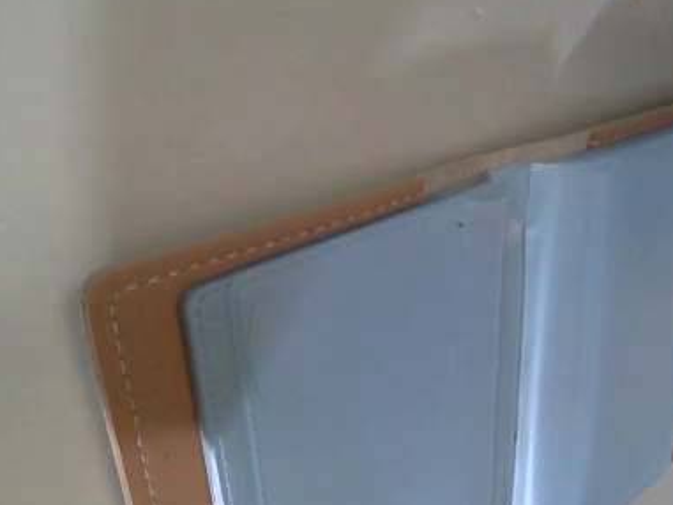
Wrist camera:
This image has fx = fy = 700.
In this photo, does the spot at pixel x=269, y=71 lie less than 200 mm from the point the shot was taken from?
yes

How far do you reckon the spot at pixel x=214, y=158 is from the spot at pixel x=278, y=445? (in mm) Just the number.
46

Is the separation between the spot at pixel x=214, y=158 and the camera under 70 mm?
no

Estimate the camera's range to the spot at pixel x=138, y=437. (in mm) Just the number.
96

